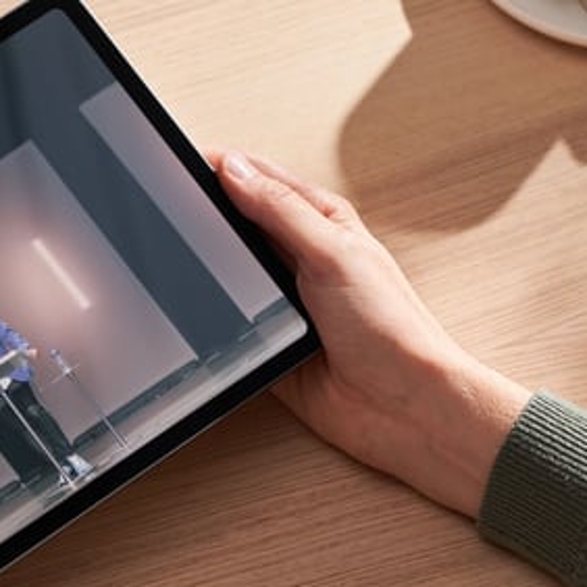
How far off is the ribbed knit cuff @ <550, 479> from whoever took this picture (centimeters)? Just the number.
108.0
